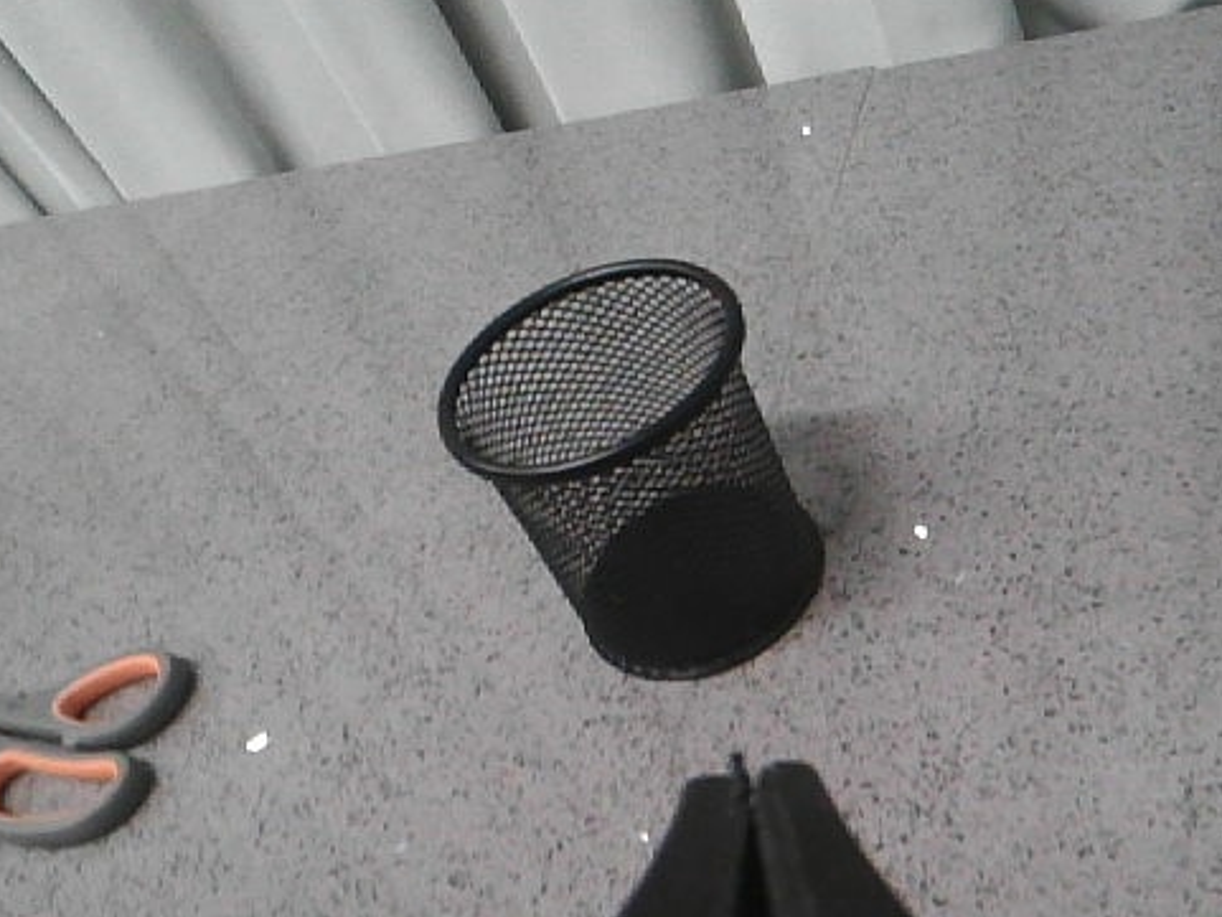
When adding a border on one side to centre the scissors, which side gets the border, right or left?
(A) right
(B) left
B
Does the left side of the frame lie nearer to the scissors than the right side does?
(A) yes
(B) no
A
